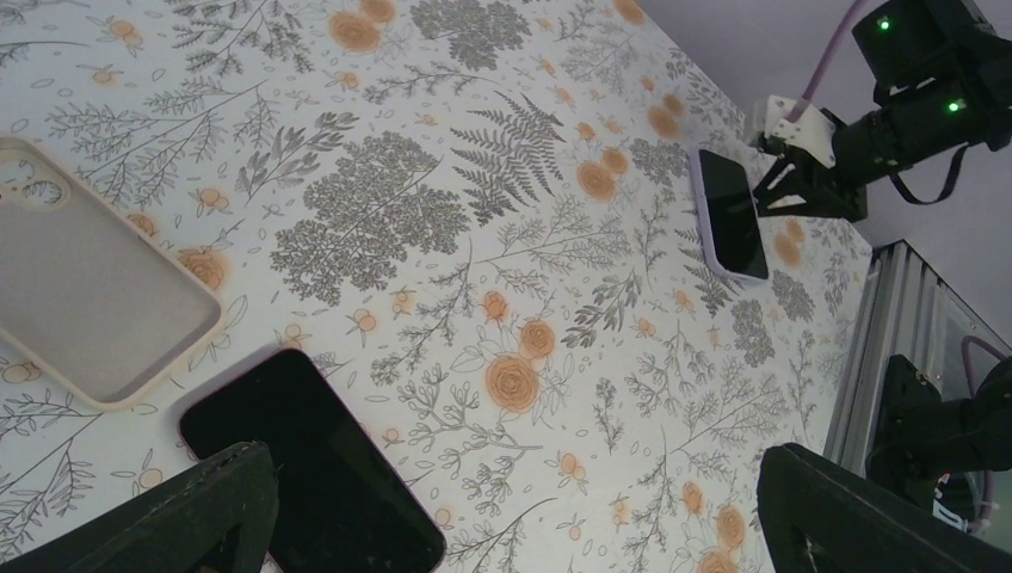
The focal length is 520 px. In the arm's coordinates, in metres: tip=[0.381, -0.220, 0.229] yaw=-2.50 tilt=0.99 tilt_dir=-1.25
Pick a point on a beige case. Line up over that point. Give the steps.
Beige case: at (110, 313)
Where the gripper would land: (339, 524)
Error right in the image ≈ -0.130 m
Error up in the image ≈ 0.096 m
Image right, in the arm's axes = (cos(yaw), sin(yaw)) = (cos(-2.50), sin(-2.50)) = (-0.801, -0.598)
Image up, in the arm's axes = (-sin(yaw), cos(yaw)) = (0.598, -0.801)
Move = error right × image right + error up × image up = -0.130 × (-0.801, -0.598) + 0.096 × (0.598, -0.801) = (0.162, 0.001) m
New position = tip + move = (0.381, -0.220) + (0.162, 0.001) = (0.543, -0.219) m
Length of the move = √(0.162² + 0.001²) = 0.162 m
Lined up to begin with (within 0.02 m)? 0.162 ≥ 0.02, so no
